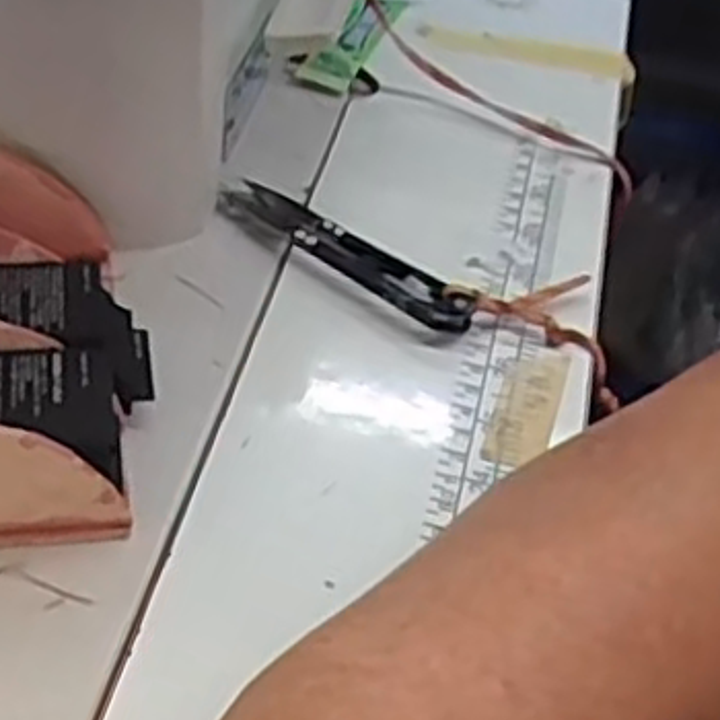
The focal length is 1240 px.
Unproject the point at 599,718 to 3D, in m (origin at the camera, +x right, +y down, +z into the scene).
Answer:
(0.049, 0.074, 0.255)

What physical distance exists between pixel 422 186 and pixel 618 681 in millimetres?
248

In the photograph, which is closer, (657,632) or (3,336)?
(657,632)

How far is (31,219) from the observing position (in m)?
0.393

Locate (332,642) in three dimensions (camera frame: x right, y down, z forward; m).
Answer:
(-0.006, 0.060, 0.260)

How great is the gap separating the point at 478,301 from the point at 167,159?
11.4 cm

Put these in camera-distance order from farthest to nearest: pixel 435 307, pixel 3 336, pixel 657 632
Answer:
1. pixel 435 307
2. pixel 3 336
3. pixel 657 632

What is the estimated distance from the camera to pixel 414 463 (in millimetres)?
362

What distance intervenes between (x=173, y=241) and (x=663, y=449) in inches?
7.99

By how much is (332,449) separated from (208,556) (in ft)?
0.174

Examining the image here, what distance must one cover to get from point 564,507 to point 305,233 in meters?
0.172

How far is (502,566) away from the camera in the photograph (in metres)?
0.274

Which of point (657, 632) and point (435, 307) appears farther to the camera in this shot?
point (435, 307)

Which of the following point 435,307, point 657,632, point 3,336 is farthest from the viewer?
point 435,307

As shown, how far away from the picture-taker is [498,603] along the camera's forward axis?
0.867ft

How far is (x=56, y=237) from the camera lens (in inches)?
15.75

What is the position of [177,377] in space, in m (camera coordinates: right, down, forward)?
(-0.056, 0.006, 0.382)

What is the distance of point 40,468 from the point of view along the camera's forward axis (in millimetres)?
307

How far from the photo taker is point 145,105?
1.320 ft

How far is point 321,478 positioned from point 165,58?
14.1cm

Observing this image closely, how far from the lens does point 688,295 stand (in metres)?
0.959

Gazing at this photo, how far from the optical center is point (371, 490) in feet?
1.172
